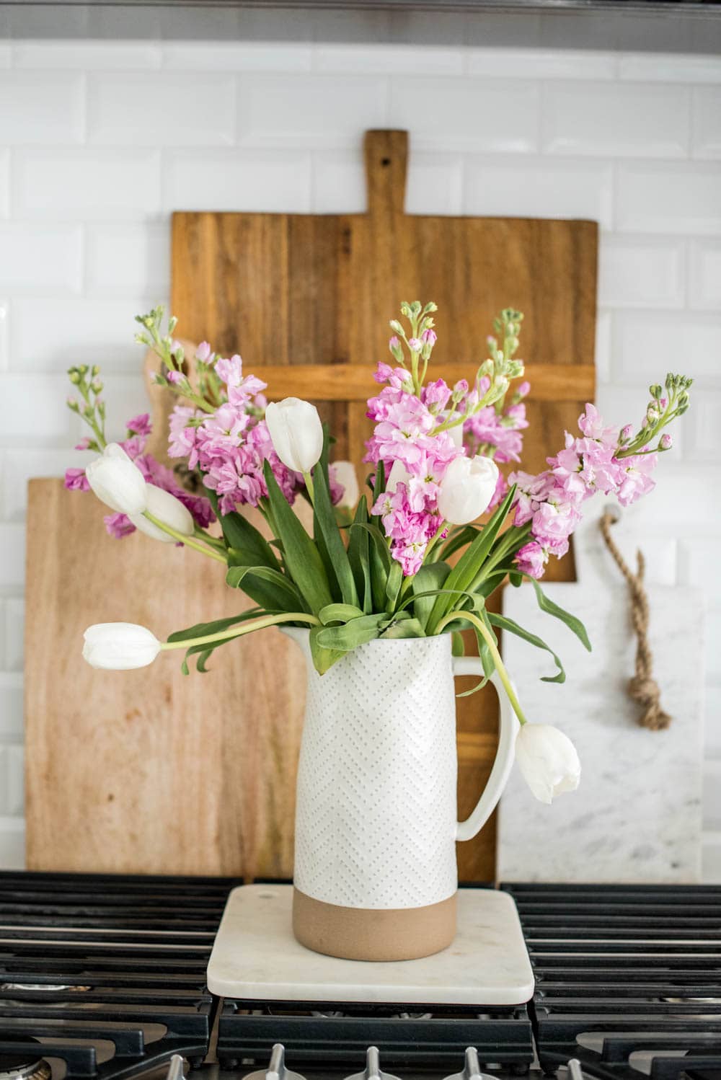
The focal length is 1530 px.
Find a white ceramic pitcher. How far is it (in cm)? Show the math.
Pixel: (386, 797)
Endpoints: (366, 959), (401, 639)
Size in the image = sqrt((401 - 366)**2 + (959 - 639)**2) = 322 px
Real size ~ 23.6 cm
Distance from the camera = focal length * real size / size in the image = 1530 * 23.6 / 322 = 112.1 cm
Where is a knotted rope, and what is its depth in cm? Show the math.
Pixel: (640, 629)
Endpoints: (608, 510), (655, 730)
Size in the image = sqrt((655 - 608)**2 + (730 - 510)**2) = 225 px
Real size ~ 19.6 cm
Distance from the camera = focal length * real size / size in the image = 1530 * 19.6 / 225 = 133.3 cm
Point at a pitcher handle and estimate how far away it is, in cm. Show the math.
Pixel: (501, 752)
Endpoints: (471, 838), (477, 657)
Size in the image = sqrt((477 - 471)**2 + (838 - 657)**2) = 181 px
Real size ~ 13.6 cm
Distance from the camera = focal length * real size / size in the image = 1530 * 13.6 / 181 = 115.0 cm
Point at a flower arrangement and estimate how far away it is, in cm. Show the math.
Pixel: (373, 530)
Endpoints: (66, 483), (644, 492)
Size in the image = sqrt((644 - 66)**2 + (492 - 483)**2) = 578 px
Real size ~ 41.8 cm
Distance from the camera = focal length * real size / size in the image = 1530 * 41.8 / 578 = 110.6 cm
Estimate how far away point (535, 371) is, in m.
1.34
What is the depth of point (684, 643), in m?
1.34
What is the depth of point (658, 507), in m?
1.38
